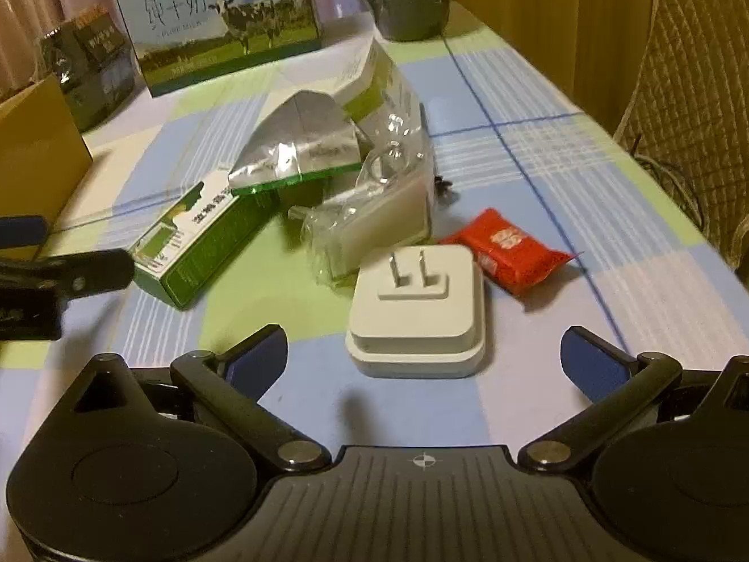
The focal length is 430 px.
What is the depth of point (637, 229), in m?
0.244
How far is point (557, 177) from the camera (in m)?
0.292
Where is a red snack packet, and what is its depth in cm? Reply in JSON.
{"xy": [511, 256], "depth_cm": 21.0}
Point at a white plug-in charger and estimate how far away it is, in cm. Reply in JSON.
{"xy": [417, 315], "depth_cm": 18.3}
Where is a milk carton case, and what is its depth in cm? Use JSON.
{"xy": [224, 5], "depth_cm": 46.7}
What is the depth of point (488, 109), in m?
0.371
